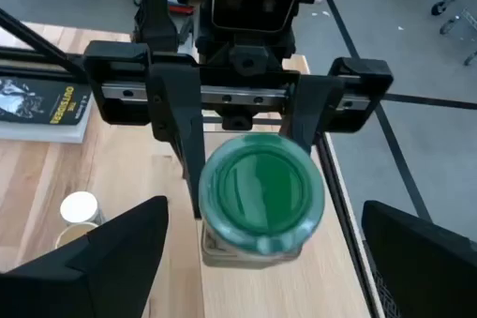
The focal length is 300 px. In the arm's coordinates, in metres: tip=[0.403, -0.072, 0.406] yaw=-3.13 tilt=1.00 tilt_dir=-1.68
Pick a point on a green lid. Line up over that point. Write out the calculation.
Green lid: pixel (260, 181)
Where the gripper would land: (268, 212)
Error right in the image ≈ -0.004 m
Error up in the image ≈ 0.008 m
Image right, in the arm's axes = (cos(yaw), sin(yaw)) = (cos(-3.13), sin(-3.13)) = (-1.000, -0.012)
Image up, in the arm's axes = (-sin(yaw), cos(yaw)) = (0.012, -1.000)
Move = error right · image right + error up · image up = -0.004 · (-1.000, -0.012) + 0.008 · (0.012, -1.000) = (0.004, -0.008) m
Target = tip + move = (0.403, -0.072) + (0.004, -0.008) = (0.407, -0.080) m
Distance to move = √(0.004² + (-0.008)²) = 0.009 m
Lined up to begin with (within 0.02 m)? 0.009 < 0.02, so yes
